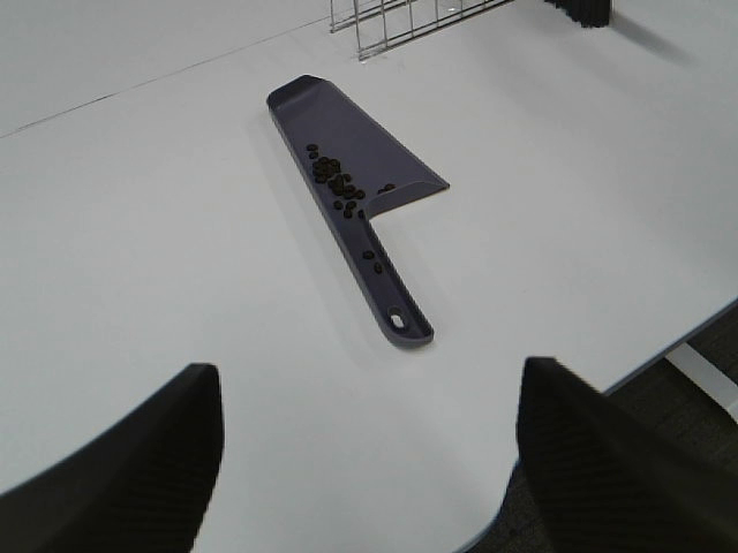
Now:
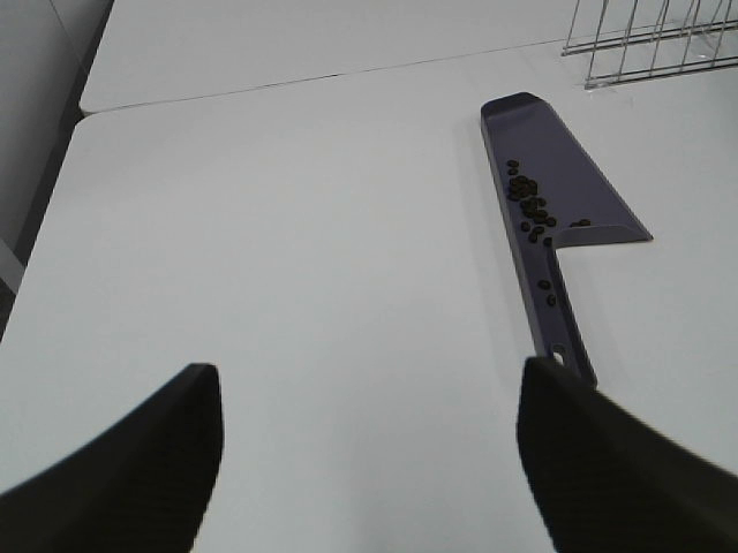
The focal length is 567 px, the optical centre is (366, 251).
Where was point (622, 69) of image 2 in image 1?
[387, 35]
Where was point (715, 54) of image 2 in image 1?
[461, 5]
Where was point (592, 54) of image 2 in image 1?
[356, 26]
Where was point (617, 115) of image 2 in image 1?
[393, 80]
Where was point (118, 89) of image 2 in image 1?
out of view
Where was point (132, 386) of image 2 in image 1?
out of view
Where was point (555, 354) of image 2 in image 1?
[392, 316]
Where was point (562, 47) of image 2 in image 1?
[329, 25]
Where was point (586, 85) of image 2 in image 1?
[359, 57]
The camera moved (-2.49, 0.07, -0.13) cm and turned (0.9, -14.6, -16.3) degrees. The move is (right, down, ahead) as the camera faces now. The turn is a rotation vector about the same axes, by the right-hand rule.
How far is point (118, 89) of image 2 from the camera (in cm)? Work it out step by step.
Match in image 1: out of view, so can't triangulate
Depth by eye ~ 66.1 cm
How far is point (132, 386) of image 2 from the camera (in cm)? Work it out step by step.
Match in image 1: out of view, so can't triangulate
Depth by eye ~ 41.0 cm
